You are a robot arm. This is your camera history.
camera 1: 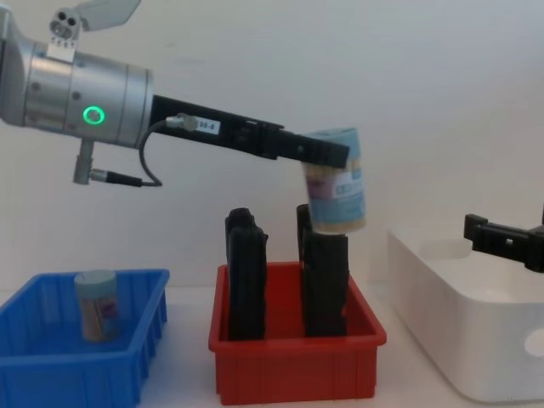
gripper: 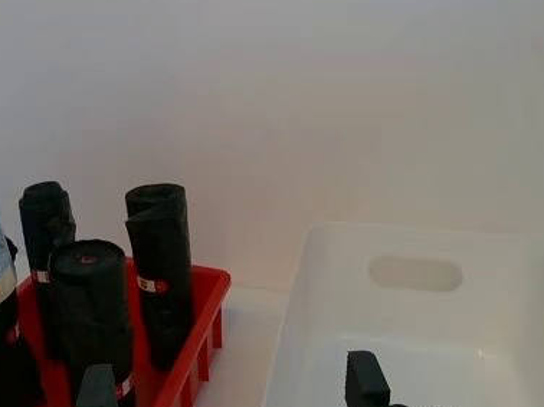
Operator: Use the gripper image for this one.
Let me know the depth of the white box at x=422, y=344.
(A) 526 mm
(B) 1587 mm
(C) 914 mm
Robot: (A) 526 mm
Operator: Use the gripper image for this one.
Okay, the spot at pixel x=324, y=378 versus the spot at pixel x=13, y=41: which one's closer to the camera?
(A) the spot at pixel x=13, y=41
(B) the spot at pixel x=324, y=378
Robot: (B) the spot at pixel x=324, y=378
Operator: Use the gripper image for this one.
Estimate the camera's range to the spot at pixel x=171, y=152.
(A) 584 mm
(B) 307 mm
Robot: (A) 584 mm
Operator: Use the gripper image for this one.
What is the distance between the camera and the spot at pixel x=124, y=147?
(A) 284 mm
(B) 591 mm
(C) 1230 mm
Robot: (B) 591 mm
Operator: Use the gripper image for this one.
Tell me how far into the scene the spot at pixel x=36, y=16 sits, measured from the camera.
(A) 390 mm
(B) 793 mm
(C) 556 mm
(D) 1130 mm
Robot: (C) 556 mm
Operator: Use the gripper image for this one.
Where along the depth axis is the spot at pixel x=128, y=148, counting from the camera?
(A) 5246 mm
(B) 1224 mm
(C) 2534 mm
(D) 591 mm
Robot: (D) 591 mm
